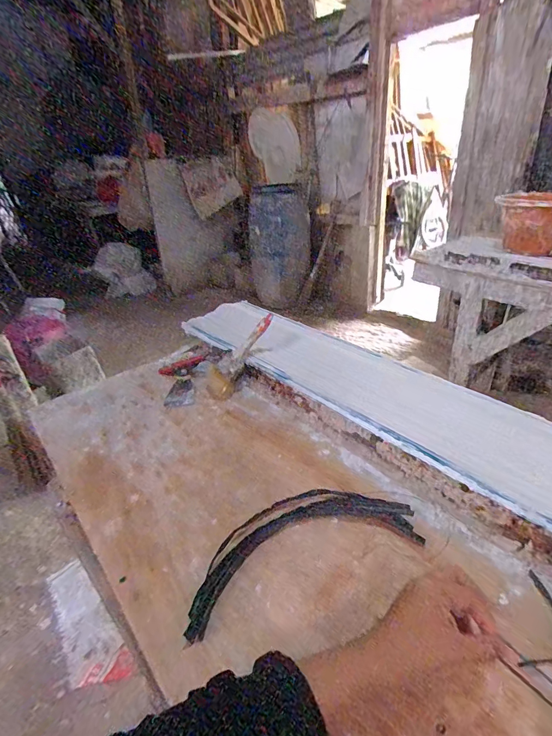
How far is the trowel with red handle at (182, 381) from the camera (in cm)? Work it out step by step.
Edge pixels: (182, 359), (182, 406)
True size parallel to the image plane ≈ 10.0 cm
Size in pixels = 406 − 359 = 47 px
Focal length ≈ 380 px
Distance from the camera = focal length × true size ÷ size in pixels = 380 × 10.0 ÷ 47 = 80.9 cm
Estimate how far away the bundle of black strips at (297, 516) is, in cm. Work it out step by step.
Edge pixels: (188, 610), (413, 512)
True size parallel to the image plane ≈ 31.1 cm
Size in pixels = √((413 − 188)² + (610 − 512)²) = 245 px
Distance from the camera = focal length × true size ÷ size in pixels = 380 × 31.1 ÷ 245 = 48.2 cm
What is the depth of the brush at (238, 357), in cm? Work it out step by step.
Edge pixels: (270, 314), (213, 398)
True size parallel to the image plane ≈ 21.0 cm
Size in pixels = √((270 − 213)² + (398 − 314)²) = 102 px
Distance from the camera = focal length × true size ÷ size in pixels = 380 × 21.0 ÷ 102 = 78.2 cm
